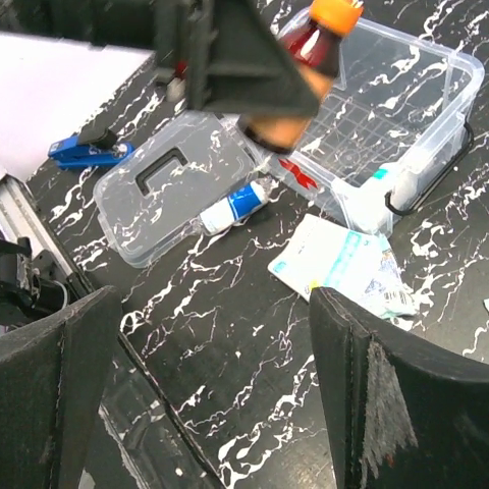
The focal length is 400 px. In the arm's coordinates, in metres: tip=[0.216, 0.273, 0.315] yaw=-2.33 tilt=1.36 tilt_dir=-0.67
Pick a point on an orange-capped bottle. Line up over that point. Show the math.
Orange-capped bottle: pixel (313, 43)
Spot straight below the gripper: (337, 386)
Gap right in the picture ≈ 0.047 m (measured in the arm's xy plane; from this camera angle, the point appears left of the landing spot)
Gap up in the picture ≈ 0.159 m
Picture right, in the arm's axes = (cos(yaw), sin(yaw)) = (cos(-2.33), sin(-2.33)) = (-0.688, -0.725)
Picture up, in the arm's axes = (-sin(yaw), cos(yaw)) = (0.725, -0.688)
Move = gap right × picture right + gap up × picture up = 0.047 × (-0.688, -0.725) + 0.159 × (0.725, -0.688) = (0.083, -0.143) m
New position = tip + move = (0.216, 0.273) + (0.083, -0.143) = (0.299, 0.130) m
Distance to move = √(0.083² + (-0.143)²) = 0.165 m
Lined up before moving (within 0.02 m)? 0.165 ≥ 0.02, so no
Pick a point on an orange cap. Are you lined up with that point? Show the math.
Orange cap: pixel (338, 15)
Spot straight below the gripper: (337, 386)
Gap right in the picture ≈ 0.063 m
Gap up in the picture ≈ 0.166 m
Picture right, in the arm's axes = (cos(yaw), sin(yaw)) = (cos(-2.33), sin(-2.33)) = (-0.688, -0.725)
Picture up, in the arm's axes = (-sin(yaw), cos(yaw)) = (0.725, -0.688)
Move = gap right × picture right + gap up × picture up = 0.063 × (-0.688, -0.725) + 0.166 × (0.725, -0.688) = (0.077, -0.160) m
New position = tip + move = (0.216, 0.273) + (0.077, -0.160) = (0.293, 0.113) m
Distance to move = √(0.077² + (-0.160)²) = 0.178 m
Lined up (within 0.02 m)? 0.178 ≥ 0.02, so no
